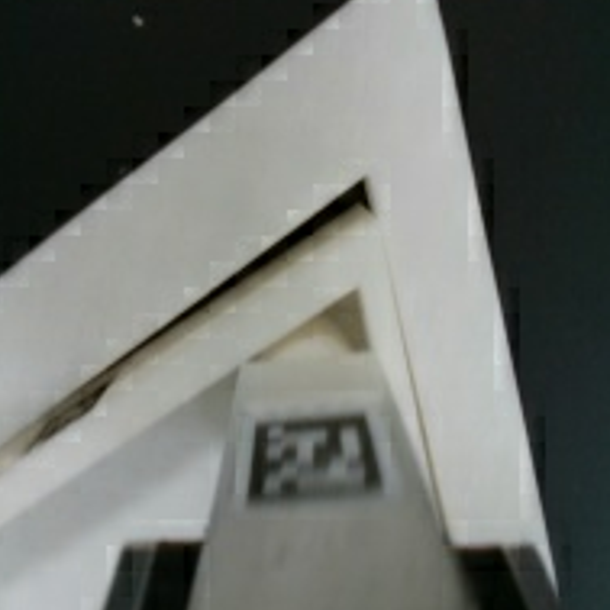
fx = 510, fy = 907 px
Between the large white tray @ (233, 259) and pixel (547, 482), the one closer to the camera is the large white tray @ (233, 259).
